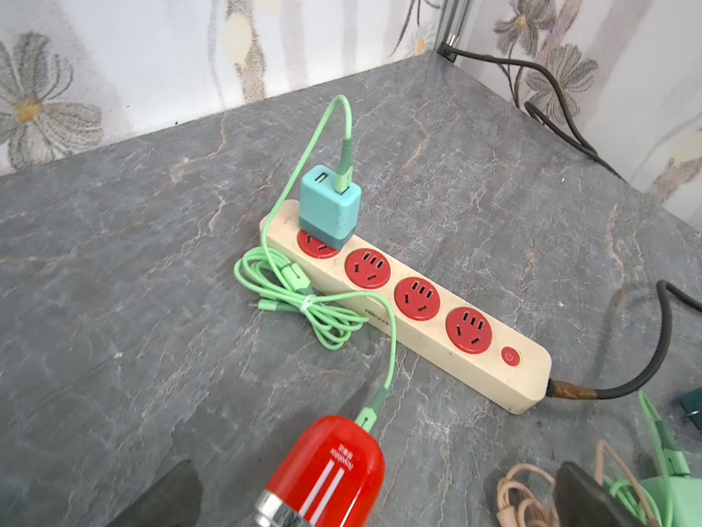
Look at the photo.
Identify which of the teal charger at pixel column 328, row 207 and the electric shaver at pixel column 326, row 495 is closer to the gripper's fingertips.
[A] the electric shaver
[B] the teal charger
A
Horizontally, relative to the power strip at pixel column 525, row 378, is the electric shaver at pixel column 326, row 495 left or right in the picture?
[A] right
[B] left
B
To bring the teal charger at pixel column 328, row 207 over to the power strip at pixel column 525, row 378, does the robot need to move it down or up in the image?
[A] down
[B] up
A
